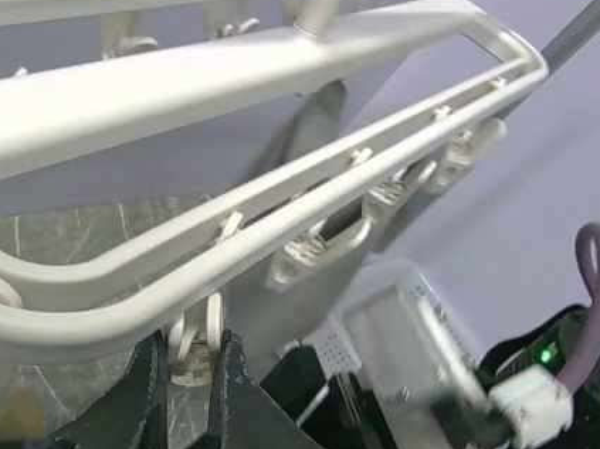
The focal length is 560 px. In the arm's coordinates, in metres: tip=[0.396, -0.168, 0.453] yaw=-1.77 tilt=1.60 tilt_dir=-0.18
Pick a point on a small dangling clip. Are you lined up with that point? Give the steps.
Small dangling clip: pixel (193, 337)
Spot straight below the gripper: (201, 342)
Offset right in the picture ≈ -0.007 m
Offset up in the picture ≈ -0.009 m
Picture right, in the arm's axes = (cos(yaw), sin(yaw)) = (cos(-1.77), sin(-1.77)) = (-0.198, -0.980)
Picture up, in the arm's axes = (-sin(yaw), cos(yaw)) = (0.980, -0.198)
Move = offset right × picture right + offset up × picture up = -0.007 × (-0.198, -0.980) + (-0.009) × (0.980, -0.198) = (-0.007, 0.009) m
New position = tip + move = (0.396, -0.168) + (-0.007, 0.009) = (0.389, -0.159) m
Distance to move = √((-0.007)² + 0.009²) = 0.011 m
Lined up (within 0.02 m)? 0.011 < 0.02, so yes
